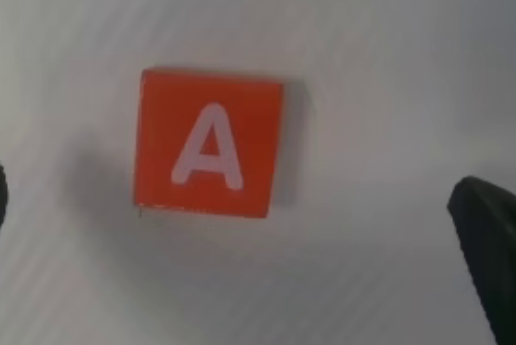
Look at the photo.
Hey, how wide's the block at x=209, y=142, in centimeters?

Approximately 3.0 cm.

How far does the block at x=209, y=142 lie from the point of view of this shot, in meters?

The depth is 0.128 m.

